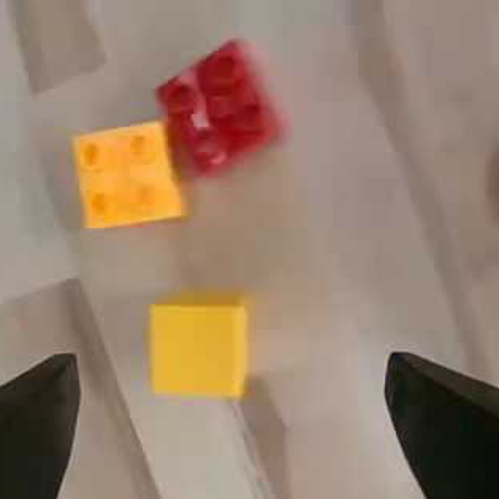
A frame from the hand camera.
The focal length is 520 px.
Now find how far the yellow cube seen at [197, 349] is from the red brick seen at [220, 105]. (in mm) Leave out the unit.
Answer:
78
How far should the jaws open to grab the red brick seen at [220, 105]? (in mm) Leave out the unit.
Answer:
31
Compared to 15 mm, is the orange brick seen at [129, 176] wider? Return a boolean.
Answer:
true
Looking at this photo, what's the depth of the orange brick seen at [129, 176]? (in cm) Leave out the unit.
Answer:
17.1
